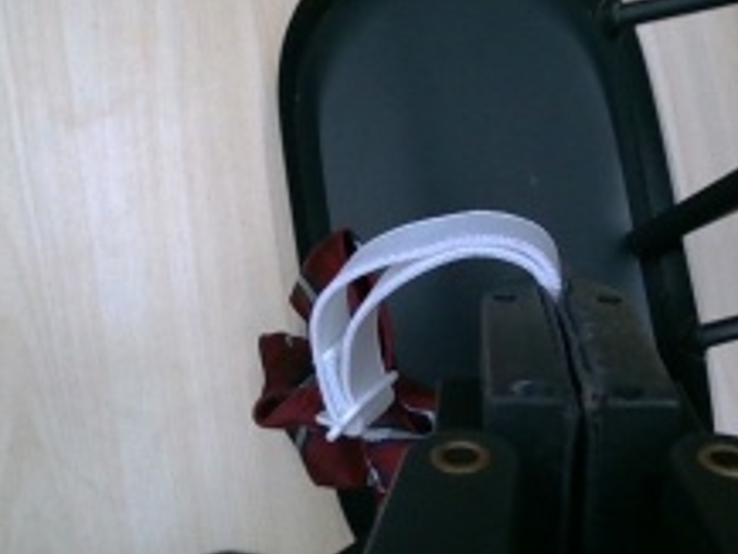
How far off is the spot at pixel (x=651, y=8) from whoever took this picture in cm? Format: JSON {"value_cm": 14.0}
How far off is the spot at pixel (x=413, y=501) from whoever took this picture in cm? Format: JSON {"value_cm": 6.5}
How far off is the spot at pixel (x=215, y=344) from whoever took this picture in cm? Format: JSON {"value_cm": 32.7}
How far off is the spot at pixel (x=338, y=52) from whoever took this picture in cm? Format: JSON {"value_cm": 33.5}
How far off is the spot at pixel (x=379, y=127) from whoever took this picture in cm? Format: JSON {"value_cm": 33.0}
